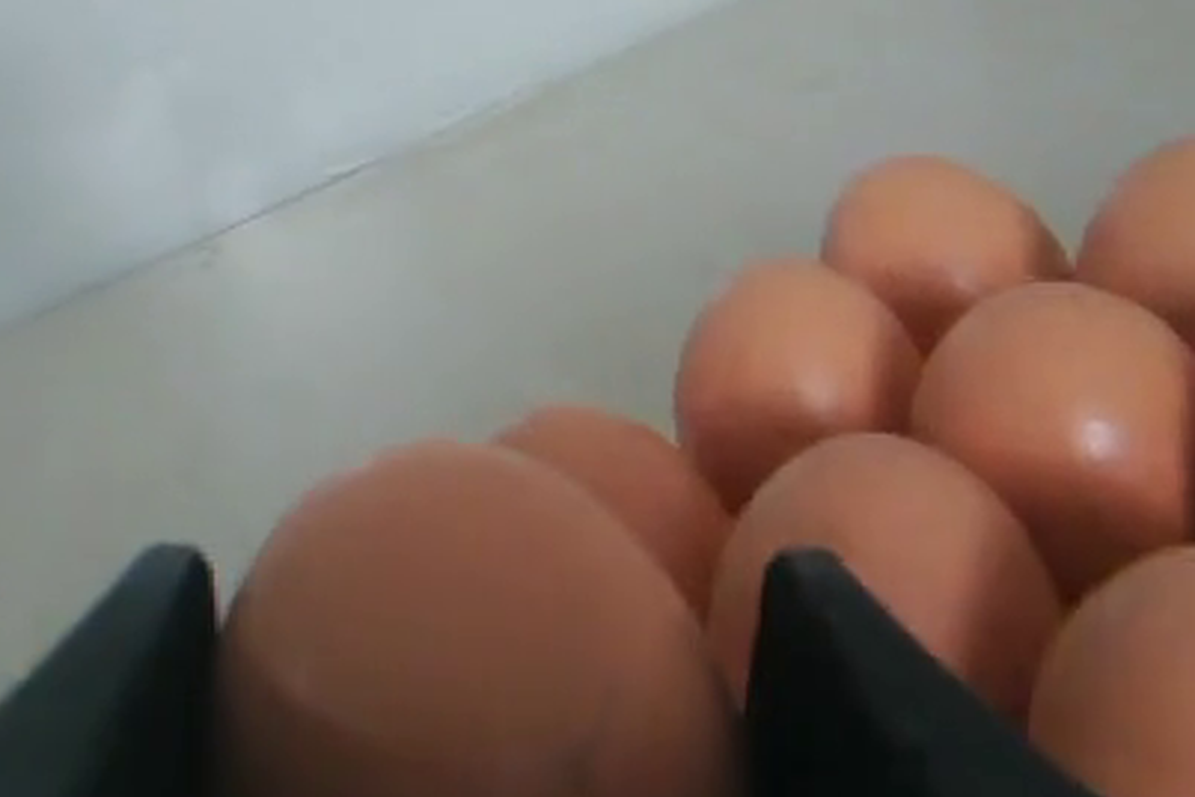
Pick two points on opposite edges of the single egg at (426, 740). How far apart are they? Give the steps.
Physical size ≈ 3.6 cm
Opposite edges: (218, 740), (732, 740)
Size in the image = 732 − 218 = 514 px
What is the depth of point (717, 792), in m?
0.10
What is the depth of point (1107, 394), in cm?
19.1
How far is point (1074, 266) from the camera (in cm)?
23.8
